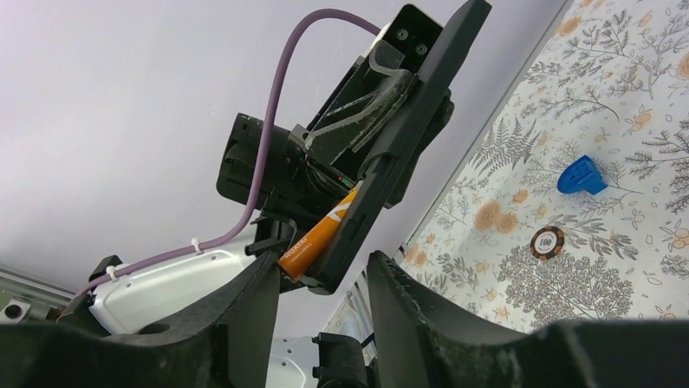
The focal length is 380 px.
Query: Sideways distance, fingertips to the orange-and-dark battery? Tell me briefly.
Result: 0.9 cm to the left, more or less.
